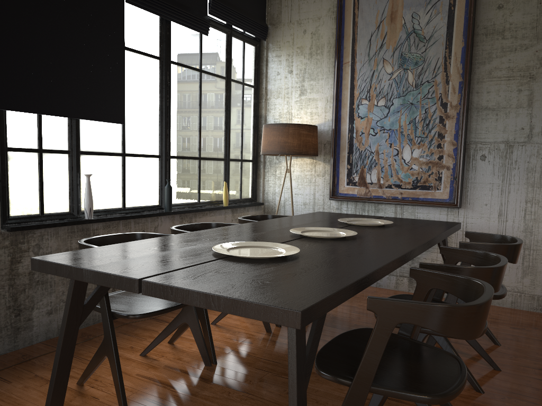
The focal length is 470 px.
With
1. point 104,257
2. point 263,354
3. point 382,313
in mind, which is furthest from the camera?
point 263,354

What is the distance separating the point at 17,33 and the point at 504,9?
4.83 metres

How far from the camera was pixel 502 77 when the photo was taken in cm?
519

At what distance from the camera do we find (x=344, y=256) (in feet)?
9.12

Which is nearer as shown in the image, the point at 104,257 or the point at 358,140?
the point at 104,257

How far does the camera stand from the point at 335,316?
15.9 feet

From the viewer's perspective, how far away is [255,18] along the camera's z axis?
6.31m

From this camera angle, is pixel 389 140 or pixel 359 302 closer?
pixel 359 302

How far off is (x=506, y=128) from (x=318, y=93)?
2365 mm

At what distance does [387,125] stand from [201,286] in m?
4.43

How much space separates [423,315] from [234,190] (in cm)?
471

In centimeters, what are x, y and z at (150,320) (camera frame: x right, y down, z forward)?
(-117, 100, 455)

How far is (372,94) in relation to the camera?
588 centimetres

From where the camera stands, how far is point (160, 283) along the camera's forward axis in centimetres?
204

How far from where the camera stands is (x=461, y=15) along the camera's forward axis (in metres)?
5.30

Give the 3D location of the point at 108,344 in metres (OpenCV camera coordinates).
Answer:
(-1.00, 0.78, 2.89)

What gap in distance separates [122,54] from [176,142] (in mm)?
1164

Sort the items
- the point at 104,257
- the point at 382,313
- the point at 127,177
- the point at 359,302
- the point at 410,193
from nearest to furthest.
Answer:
1. the point at 382,313
2. the point at 104,257
3. the point at 127,177
4. the point at 359,302
5. the point at 410,193

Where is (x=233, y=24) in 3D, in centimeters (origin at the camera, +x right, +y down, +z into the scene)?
(-47, -245, 592)

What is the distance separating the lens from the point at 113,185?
4.59 metres

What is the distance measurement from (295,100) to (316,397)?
4.40m

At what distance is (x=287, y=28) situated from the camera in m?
6.47

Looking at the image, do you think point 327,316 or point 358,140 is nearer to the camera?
point 327,316
